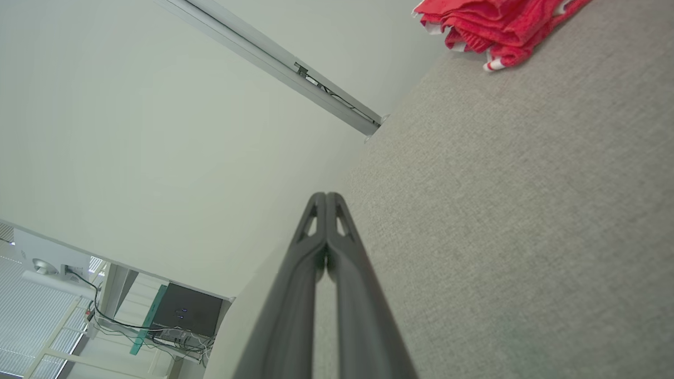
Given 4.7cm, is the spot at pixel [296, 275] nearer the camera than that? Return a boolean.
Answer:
false
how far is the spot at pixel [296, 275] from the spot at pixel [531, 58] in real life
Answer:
about 26.2cm
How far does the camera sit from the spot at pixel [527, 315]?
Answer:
about 14.7cm
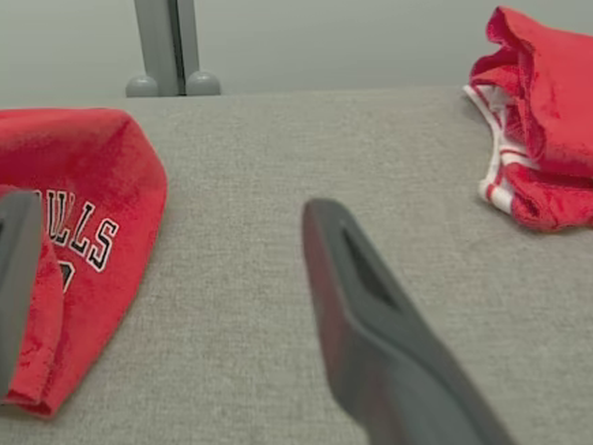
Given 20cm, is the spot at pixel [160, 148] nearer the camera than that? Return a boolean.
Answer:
false
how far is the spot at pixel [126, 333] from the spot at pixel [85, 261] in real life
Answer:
about 3.5cm
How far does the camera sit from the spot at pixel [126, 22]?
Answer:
about 70.1cm
